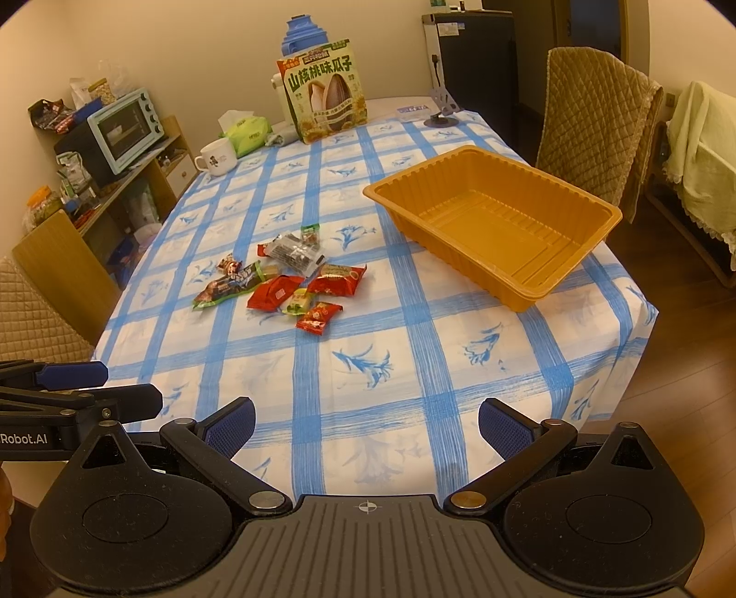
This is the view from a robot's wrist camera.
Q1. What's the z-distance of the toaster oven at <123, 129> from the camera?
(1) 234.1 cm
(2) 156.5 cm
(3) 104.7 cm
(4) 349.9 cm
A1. 3

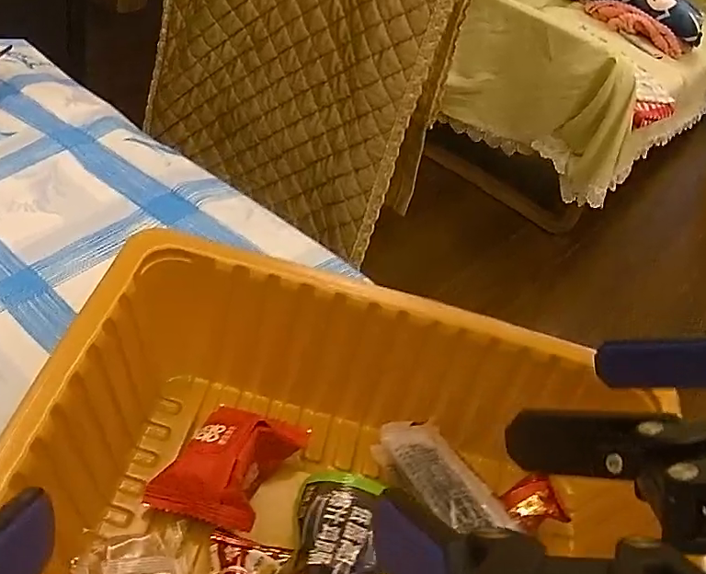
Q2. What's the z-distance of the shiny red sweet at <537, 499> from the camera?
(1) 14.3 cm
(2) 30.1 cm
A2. 2

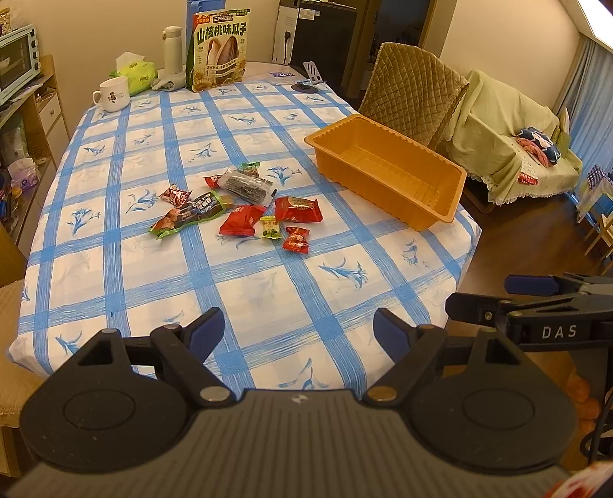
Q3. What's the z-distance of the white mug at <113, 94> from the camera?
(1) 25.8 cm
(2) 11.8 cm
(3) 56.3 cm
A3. 3

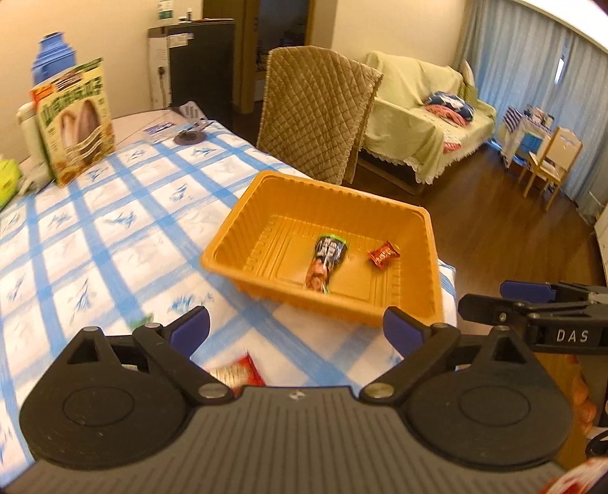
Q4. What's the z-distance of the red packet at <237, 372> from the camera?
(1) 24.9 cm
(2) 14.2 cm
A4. 1

